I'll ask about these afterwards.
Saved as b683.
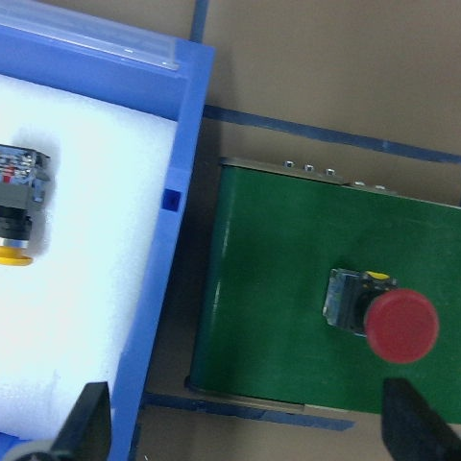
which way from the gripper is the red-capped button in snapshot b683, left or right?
right
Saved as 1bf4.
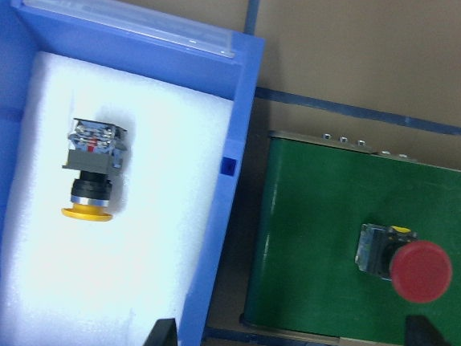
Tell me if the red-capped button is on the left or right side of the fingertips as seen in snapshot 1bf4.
right
